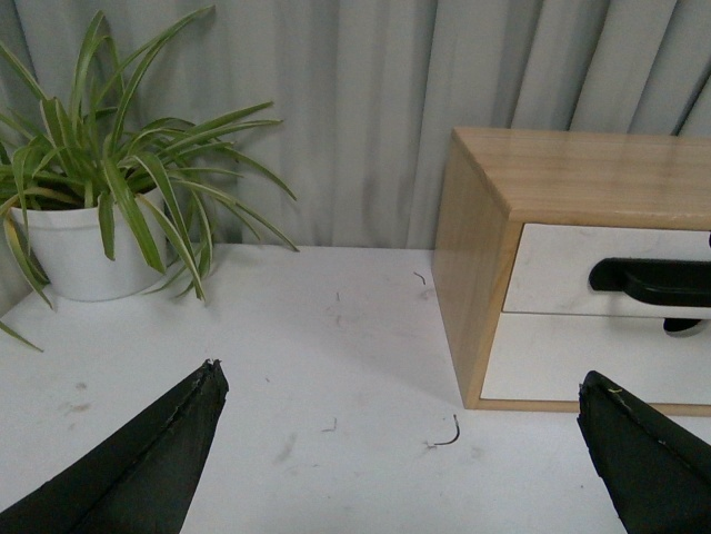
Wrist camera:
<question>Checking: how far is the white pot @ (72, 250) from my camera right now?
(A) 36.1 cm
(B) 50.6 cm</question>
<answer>(B) 50.6 cm</answer>
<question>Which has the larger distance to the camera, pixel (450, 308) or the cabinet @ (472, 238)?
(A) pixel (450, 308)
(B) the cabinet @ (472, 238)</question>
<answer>(A) pixel (450, 308)</answer>
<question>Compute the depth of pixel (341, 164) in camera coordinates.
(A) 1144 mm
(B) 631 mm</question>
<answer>(B) 631 mm</answer>
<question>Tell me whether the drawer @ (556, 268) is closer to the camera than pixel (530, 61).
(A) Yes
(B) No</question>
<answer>(A) Yes</answer>
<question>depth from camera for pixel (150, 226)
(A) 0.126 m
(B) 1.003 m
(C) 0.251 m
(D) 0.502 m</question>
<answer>(D) 0.502 m</answer>
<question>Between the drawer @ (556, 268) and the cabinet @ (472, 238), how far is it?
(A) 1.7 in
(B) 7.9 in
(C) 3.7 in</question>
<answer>(C) 3.7 in</answer>
